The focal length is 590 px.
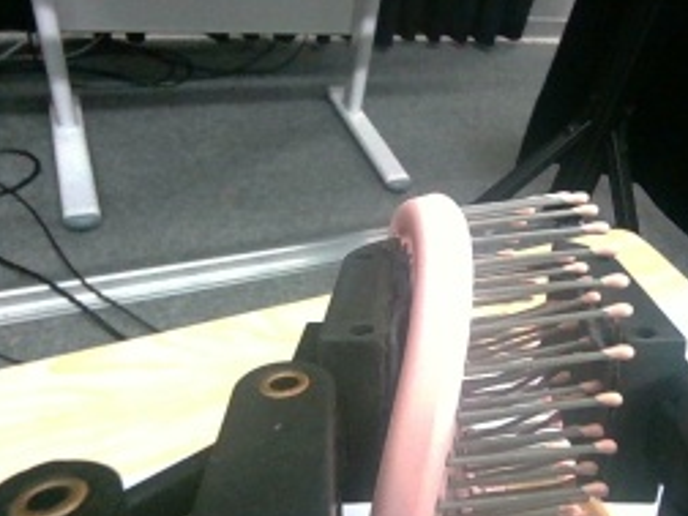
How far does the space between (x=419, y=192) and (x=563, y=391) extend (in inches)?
58.99

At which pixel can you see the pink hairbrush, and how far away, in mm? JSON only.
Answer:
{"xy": [440, 394], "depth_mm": 68}

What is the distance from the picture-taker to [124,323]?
1.14 m

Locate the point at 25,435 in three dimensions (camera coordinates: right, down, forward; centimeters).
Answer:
(-15.9, 9.0, 31.9)

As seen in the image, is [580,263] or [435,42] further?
[435,42]

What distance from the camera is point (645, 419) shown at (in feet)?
0.25

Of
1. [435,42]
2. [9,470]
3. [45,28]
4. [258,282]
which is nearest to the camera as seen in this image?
[9,470]

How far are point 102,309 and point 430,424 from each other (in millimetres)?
1182

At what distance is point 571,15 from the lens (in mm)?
1217

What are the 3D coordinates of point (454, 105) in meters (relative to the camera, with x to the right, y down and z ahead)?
(0.369, -0.505, 1.939)

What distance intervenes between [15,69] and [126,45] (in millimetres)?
310

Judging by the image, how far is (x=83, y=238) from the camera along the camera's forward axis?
50.57 inches

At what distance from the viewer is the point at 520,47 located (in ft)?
7.87

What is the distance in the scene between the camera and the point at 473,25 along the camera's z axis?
2.29m

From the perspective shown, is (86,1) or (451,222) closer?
(451,222)

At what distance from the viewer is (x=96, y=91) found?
1.70m

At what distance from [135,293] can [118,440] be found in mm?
919

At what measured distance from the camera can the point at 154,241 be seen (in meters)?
1.30
